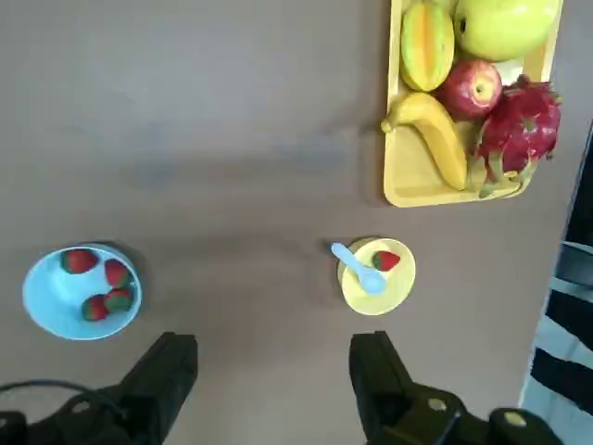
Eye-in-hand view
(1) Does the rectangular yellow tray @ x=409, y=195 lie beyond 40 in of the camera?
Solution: no
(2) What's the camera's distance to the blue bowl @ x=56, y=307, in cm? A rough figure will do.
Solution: 43 cm
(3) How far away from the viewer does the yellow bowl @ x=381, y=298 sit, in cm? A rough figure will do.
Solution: 55 cm
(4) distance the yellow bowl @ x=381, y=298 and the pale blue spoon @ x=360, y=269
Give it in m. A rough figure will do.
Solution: 0.07 m
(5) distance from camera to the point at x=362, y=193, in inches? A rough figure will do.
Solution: 21 in
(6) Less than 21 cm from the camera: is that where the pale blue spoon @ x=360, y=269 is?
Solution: no
